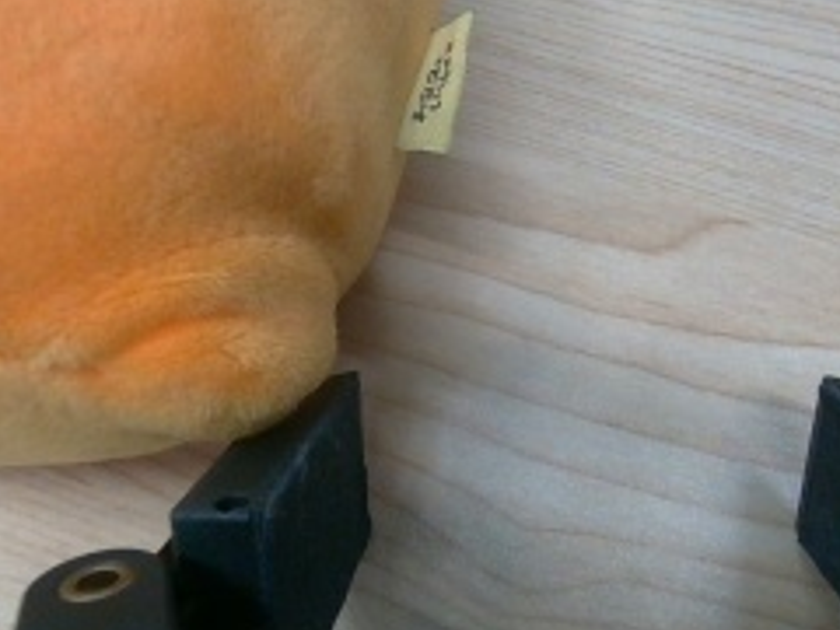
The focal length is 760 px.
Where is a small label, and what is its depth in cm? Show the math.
Location: (425, 134)
Endpoints: (423, 150), (449, 26)
Size in pixels = sqrt((449 - 423)^2 + (150 - 26)^2) = 127 px
Real size ≈ 1.7 cm
Depth = focal length * real size / size in pixels = 760 * 1.7 / 127 = 10.2 cm
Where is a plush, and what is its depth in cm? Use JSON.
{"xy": [85, 162], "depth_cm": 6.4}
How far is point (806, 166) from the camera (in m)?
0.143
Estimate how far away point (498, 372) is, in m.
0.122
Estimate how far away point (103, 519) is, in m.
0.110
